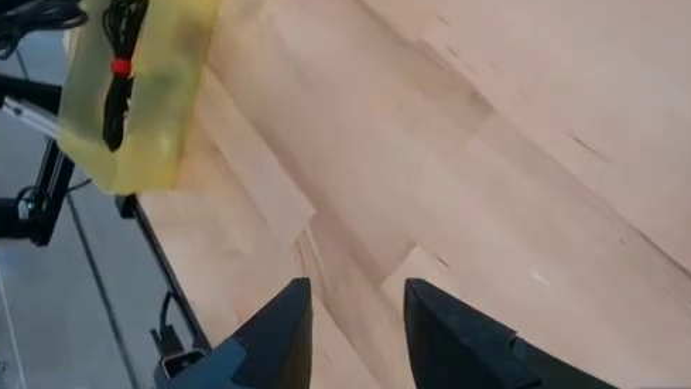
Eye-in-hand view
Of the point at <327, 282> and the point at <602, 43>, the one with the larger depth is the point at <327, 282>.
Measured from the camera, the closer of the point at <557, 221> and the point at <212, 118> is the point at <557, 221>.
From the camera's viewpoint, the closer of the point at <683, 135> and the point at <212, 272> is the point at <683, 135>.
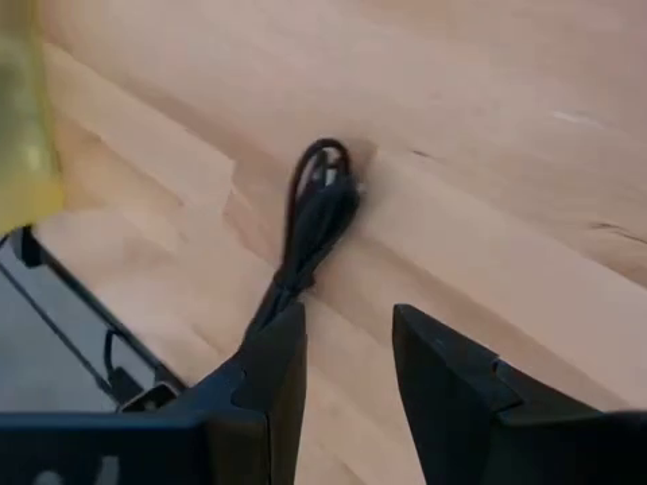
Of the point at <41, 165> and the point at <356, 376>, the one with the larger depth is the point at <41, 165>.
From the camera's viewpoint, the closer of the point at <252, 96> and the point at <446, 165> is the point at <446, 165>.
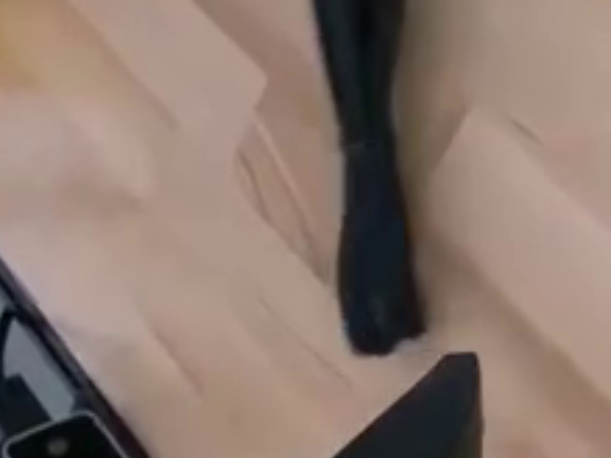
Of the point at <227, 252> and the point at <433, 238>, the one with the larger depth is the point at <227, 252>.
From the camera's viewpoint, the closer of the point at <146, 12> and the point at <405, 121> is the point at <405, 121>.
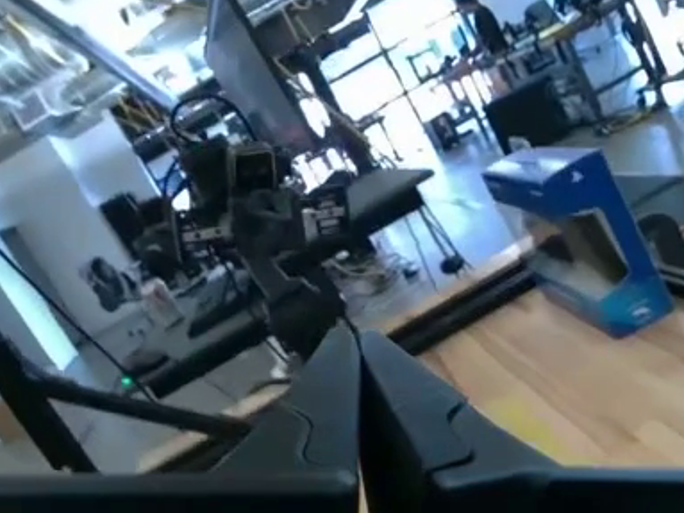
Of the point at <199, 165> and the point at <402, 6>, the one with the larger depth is the point at <402, 6>.
